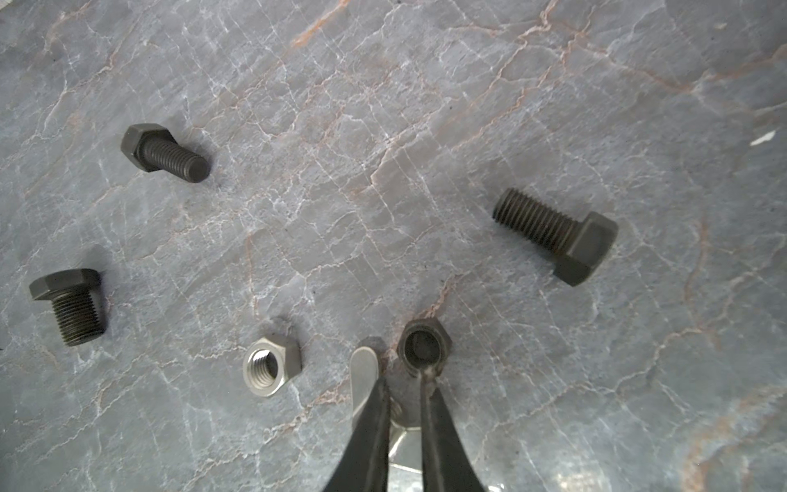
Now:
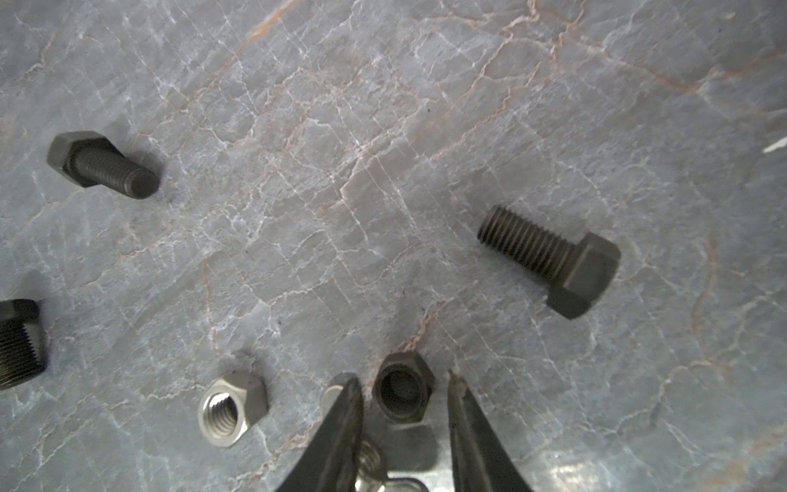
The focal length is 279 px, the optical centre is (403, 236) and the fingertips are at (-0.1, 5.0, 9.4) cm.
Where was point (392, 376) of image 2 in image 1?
[415, 337]
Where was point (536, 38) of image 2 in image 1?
[547, 45]
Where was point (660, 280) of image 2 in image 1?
[656, 257]
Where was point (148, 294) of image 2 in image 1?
[198, 267]
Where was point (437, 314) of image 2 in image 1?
[455, 286]
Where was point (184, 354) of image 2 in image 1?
[228, 319]
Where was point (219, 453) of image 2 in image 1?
[257, 407]
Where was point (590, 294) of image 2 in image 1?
[590, 259]
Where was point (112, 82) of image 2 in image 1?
[171, 83]
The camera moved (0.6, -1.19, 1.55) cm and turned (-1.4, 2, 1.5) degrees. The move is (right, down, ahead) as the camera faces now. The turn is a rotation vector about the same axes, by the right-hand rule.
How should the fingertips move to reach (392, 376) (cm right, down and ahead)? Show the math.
Same point in image 1: (415, 337)
Lens distortion: small
Corrected for the turn = (415, 337) rotated by (1.4, -2, -1.5) degrees = (408, 329)
Parallax in y = 329 - 376 = -47 px
Pixels from centre = 329 - 236 = 93 px
Depth = (focal length * move down - pixels from centre * move ahead) / parallax = (279 * (-1.19) - 93 * 1.55) / (-47) = (-332.01 - 144.15) / (-47) = -476.16 / (-47) = 10.1 cm
Right of the camera: about -0.4 cm
Down from the camera: about 4.8 cm
Offset = (right, down, depth) - fingertips = (-0.4, 4.8, 10.1) - (-0.1, 5.0, 9.4) = (-0.3, -0.2, 0.7) cm
If I closed now, would that point be between the fingertips? maybe
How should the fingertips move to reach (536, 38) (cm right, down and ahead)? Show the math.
Same point in image 1: (547, 45)
Lens distortion: small
Corrected for the turn = (547, 45) rotated by (1.4, -2, -1.5) degrees = (532, 35)
Parallax in x = 532 - 536 = -4 px, too small to triangulate
Depth: about 11.3 cm
Right of the camera: about 5.4 cm
Down from the camera: about -7.5 cm
Offset = (right, down, depth) - fingertips = (5.4, -7.5, 11.3) - (-0.1, 5.0, 9.4) = (5.5, -12.5, 1.9) cm
If I closed now, would that point be between the fingertips? no
